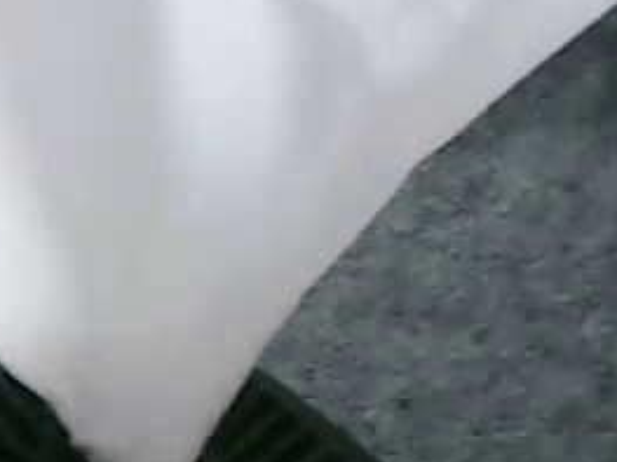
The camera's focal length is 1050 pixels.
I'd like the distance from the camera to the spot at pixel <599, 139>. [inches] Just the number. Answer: 7.0
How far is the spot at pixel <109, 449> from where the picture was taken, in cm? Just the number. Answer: 12.0
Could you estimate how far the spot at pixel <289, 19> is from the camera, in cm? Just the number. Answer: 14.4
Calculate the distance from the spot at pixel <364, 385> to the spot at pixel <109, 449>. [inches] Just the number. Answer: 3.8
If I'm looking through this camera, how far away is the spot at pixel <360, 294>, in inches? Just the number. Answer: 7.8
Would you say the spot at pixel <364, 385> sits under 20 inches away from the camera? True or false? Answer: true
